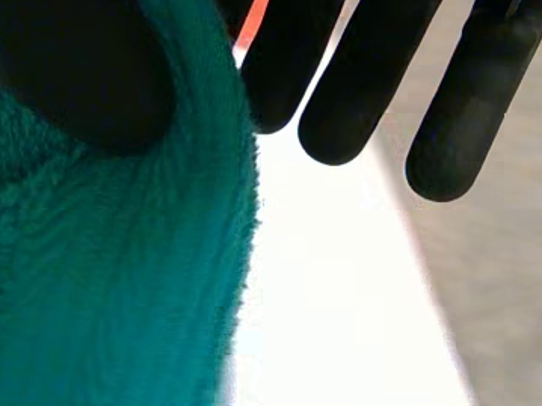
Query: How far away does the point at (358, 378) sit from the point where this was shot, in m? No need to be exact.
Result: Around 0.42 metres.
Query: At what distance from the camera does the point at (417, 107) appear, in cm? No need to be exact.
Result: Around 70 centimetres.
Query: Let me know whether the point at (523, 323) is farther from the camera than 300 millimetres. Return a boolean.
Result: True
